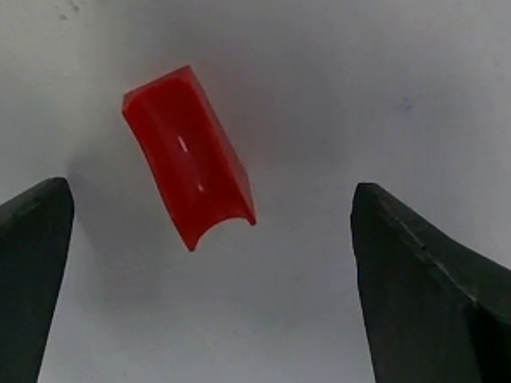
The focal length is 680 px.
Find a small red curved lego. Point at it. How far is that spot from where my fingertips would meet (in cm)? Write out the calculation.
Where the fingertips would meet: pixel (208, 194), depth ≈ 14.9 cm
Small red curved lego: pixel (197, 173), depth ≈ 14.4 cm
Ahead = object depth - fingertip depth = 14.4 - 14.9 = -0.5 cm
Right of the fingertips ≈ -0.2 cm
Down from the fingertips ≈ -0.5 cm
Distance = sqrt(ahead^2 + right^2 + down^2) = sqrt((-0.5)^2 + (-0.2)^2 + (-0.5)^2) = 0.7 cm
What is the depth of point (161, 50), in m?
0.142
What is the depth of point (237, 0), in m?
0.139
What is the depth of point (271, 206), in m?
0.161
